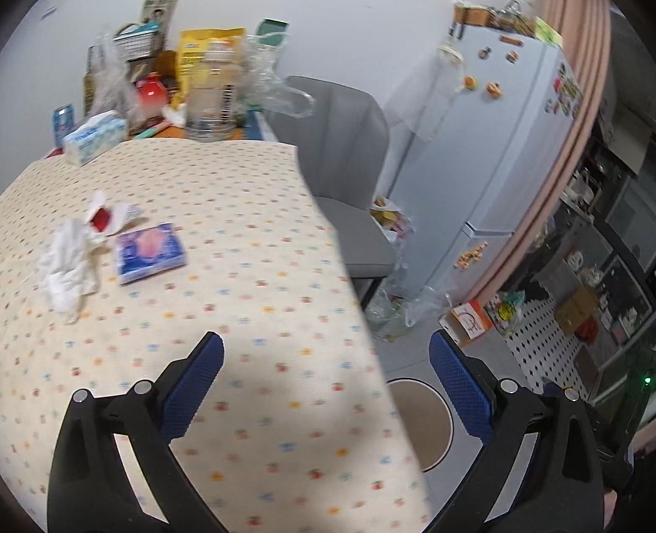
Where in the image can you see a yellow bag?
(199, 47)

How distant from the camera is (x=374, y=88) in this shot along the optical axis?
90.7 centimetres

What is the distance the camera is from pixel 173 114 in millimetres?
530

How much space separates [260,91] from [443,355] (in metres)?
0.609

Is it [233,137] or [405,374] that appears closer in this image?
[233,137]

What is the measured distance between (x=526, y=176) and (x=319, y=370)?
1.089 m

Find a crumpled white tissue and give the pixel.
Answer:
(69,265)

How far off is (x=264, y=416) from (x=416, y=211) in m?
1.181

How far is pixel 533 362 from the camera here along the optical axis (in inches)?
49.87

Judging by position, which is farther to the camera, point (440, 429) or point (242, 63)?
point (440, 429)

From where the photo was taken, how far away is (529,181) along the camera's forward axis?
80.9 cm

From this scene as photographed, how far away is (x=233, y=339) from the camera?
0.195m

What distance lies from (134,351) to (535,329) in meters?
2.317

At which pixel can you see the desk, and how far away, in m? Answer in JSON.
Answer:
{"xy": [241, 227], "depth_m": 0.296}

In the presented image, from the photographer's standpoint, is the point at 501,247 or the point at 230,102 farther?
the point at 501,247

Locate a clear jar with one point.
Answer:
(212, 105)

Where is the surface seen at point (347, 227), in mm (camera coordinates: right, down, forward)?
(69, -141, 920)

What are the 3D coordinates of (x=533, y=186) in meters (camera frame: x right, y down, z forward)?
(0.935, -0.356, 0.851)

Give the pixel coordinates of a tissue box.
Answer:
(95, 137)

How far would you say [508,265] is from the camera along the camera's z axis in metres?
1.165

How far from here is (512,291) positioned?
1574 millimetres

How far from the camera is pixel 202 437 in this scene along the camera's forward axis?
0.431ft

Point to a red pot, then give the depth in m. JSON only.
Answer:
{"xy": [151, 91], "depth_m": 0.460}
